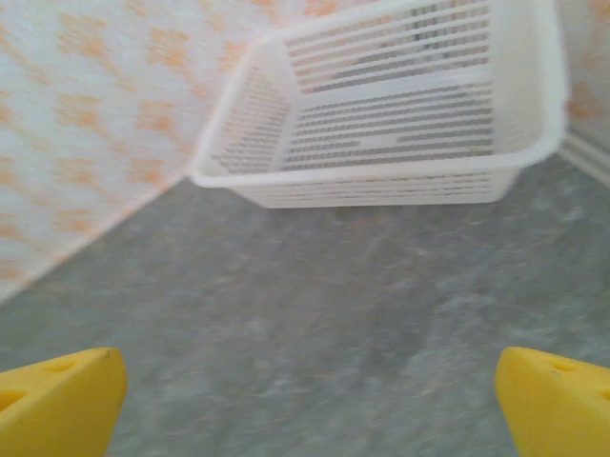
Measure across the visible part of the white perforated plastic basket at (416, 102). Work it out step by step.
Physical size ≈ 35.2 cm
Edges: (218, 107), (565, 98)
Apparent size = √((565 − 218)² + (107 − 98)²) = 347 px
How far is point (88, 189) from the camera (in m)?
0.56
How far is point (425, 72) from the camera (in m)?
0.48
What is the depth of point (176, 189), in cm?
57.7
